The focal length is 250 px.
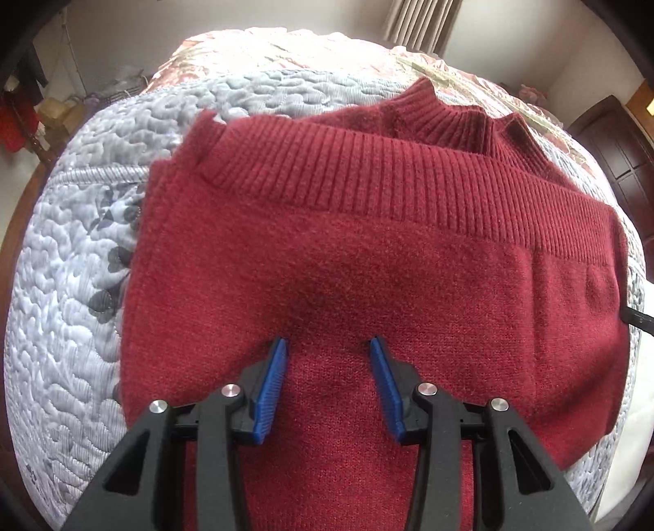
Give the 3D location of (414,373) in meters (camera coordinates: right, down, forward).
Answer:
(0.033, 0.037, 0.087)

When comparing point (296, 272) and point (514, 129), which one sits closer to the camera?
point (296, 272)

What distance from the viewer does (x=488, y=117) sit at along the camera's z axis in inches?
5.38

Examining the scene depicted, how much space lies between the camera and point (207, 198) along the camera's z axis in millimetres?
128

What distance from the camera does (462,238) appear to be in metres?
0.13

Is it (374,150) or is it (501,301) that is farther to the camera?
(374,150)

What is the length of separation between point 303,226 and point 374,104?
119 millimetres

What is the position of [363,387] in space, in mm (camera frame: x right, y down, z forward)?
(17, 50, 107)

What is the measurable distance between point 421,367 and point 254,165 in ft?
0.48

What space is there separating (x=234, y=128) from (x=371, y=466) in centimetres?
21.2

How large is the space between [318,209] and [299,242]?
0.02 m

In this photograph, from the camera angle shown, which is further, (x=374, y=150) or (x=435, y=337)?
(x=374, y=150)

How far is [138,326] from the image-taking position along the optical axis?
9.7 cm

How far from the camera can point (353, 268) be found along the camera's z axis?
4.80 inches

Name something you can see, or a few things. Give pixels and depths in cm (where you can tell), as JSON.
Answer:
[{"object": "sweater", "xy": [368, 262], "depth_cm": 12.3}, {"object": "bed", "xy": [254, 45]}]

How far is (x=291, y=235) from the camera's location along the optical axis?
0.13m

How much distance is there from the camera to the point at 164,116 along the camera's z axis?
0.16 meters

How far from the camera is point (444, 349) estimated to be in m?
0.11
